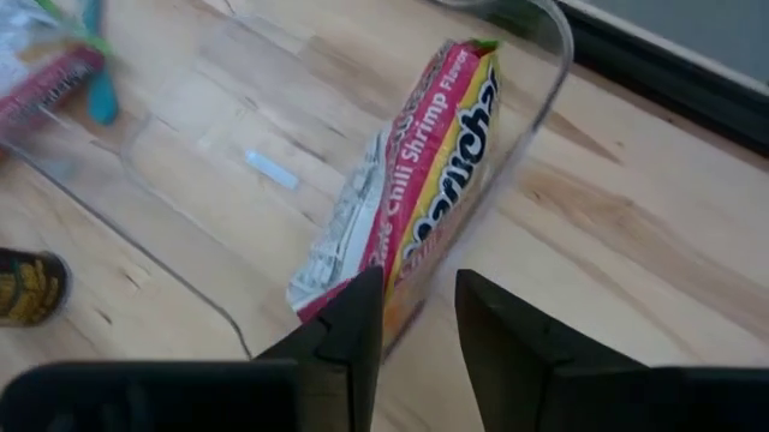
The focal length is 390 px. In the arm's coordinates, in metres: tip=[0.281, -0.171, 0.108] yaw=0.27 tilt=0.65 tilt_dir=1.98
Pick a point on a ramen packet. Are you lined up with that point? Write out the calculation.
Ramen packet: pixel (52, 55)
Going straight down, the gripper lands at: (427, 309)
Offset right in the picture ≈ -0.248 m
Offset up in the picture ≈ 0.168 m
Picture right, in the arm's axes = (cos(yaw), sin(yaw)) = (cos(0.27), sin(0.27)) = (0.964, 0.267)
Picture up, in the arm's axes = (-sin(yaw), cos(yaw)) = (-0.267, 0.964)
Move = offset right × picture right + offset up × picture up = -0.248 × (0.964, 0.267) + 0.168 × (-0.267, 0.964) = (-0.284, 0.096) m
New position = tip + move = (0.281, -0.171) + (-0.284, 0.096) = (-0.003, -0.075) m
Distance to move = √((-0.284)² + 0.096²) = 0.300 m
Lined up (within 0.02 m)? 0.300 ≥ 0.02, so no
